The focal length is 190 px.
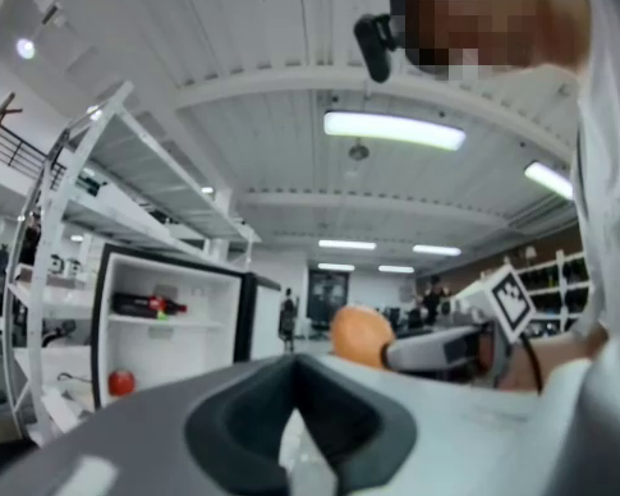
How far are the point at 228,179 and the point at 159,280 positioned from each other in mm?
2308

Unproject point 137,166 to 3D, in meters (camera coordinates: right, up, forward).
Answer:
(-1.057, 0.527, 0.886)

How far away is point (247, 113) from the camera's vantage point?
65.09 inches

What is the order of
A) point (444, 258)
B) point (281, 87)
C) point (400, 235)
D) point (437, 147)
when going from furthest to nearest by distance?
point (444, 258), point (400, 235), point (437, 147), point (281, 87)

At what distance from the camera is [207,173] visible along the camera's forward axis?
2177 mm

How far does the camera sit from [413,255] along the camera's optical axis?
527.0 cm

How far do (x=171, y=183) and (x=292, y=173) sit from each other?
1.792m

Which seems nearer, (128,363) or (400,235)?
(128,363)

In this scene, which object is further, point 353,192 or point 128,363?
point 353,192

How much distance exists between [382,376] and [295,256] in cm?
523.0

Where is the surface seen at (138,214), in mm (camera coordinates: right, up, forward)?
(-3814, 820, 3360)

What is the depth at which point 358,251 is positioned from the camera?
5.345 m

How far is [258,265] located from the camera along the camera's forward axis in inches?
202.68

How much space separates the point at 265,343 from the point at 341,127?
1.607 metres

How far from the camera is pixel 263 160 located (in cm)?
237.1

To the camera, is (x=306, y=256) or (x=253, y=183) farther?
(x=306, y=256)

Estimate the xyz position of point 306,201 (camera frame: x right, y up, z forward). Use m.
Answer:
(-0.056, 0.743, 3.021)

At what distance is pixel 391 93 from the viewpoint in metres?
1.225

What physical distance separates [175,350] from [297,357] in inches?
28.80

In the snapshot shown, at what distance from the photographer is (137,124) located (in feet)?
1.996

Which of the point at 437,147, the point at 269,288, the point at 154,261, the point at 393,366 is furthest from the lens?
the point at 437,147

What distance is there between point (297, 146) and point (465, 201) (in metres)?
2.908

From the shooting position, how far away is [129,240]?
0.993m
